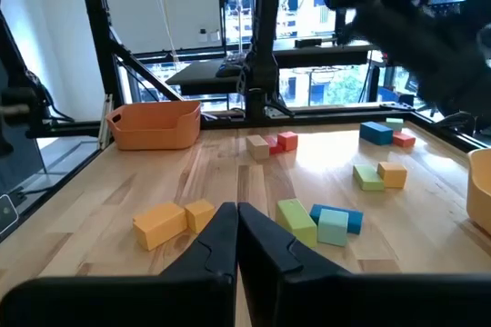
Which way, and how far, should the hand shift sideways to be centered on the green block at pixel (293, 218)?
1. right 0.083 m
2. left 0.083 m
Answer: 1
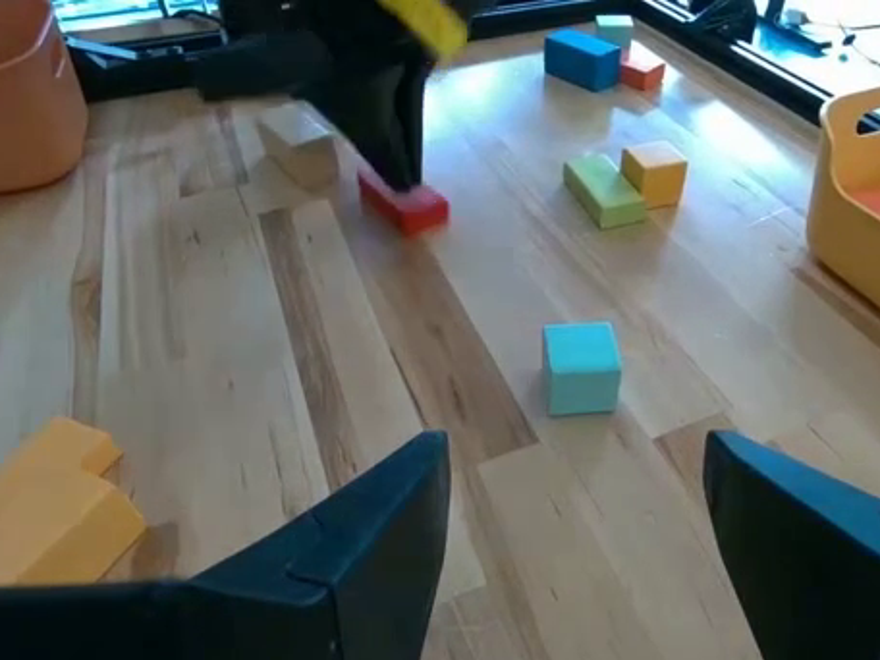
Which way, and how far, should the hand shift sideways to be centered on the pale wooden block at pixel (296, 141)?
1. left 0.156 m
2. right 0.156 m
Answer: 1
